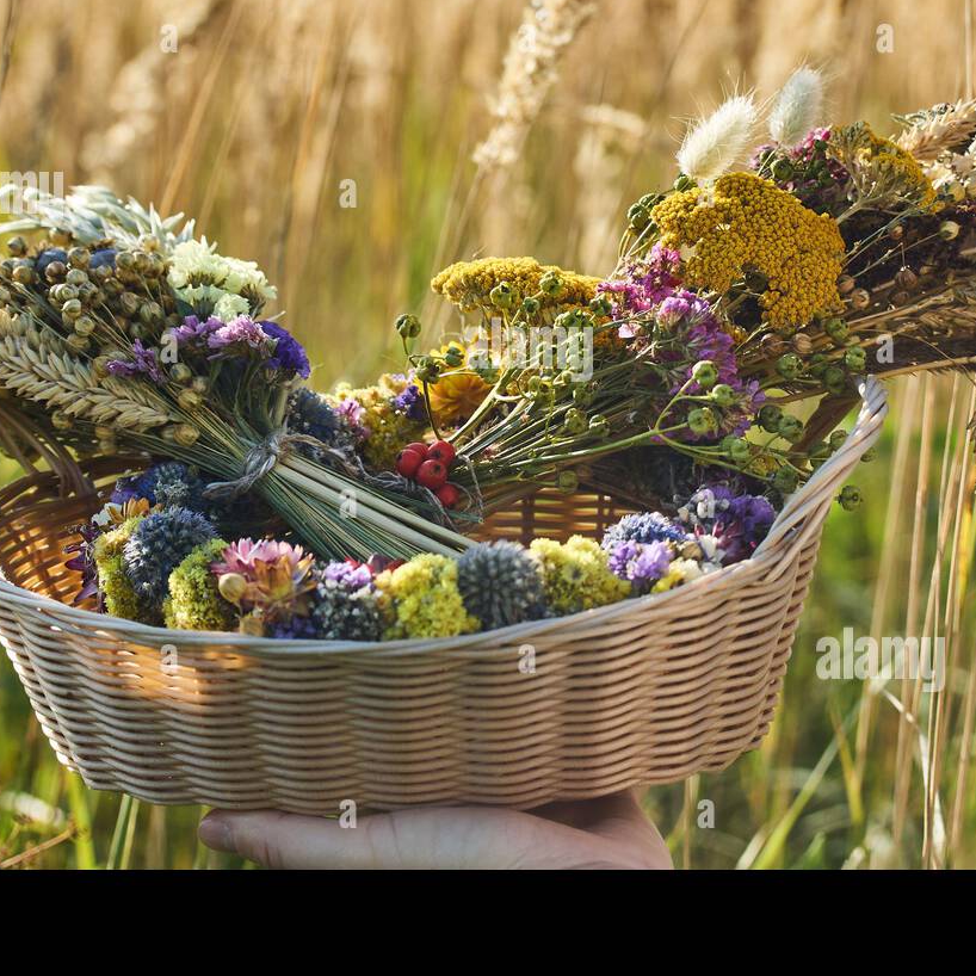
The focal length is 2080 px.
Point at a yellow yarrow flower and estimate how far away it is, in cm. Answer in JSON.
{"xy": [755, 246], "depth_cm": 84.8}
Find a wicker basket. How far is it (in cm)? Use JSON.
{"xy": [382, 692], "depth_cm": 77.6}
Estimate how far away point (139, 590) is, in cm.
82.1
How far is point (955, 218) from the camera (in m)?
0.88
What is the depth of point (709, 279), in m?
0.86
